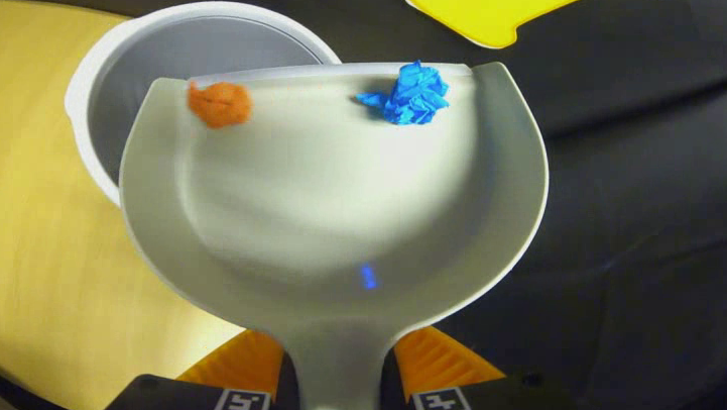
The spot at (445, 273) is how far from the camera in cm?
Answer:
14.9
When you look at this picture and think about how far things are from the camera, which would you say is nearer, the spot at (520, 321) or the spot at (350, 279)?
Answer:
spot at (350, 279)
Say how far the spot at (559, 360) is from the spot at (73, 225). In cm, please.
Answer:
87.8
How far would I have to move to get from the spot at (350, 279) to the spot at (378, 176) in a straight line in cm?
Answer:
6.3
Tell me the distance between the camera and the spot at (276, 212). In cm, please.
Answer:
16.4
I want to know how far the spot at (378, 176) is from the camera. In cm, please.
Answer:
17.1
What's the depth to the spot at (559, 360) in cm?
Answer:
49.8
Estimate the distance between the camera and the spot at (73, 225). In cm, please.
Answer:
30.3
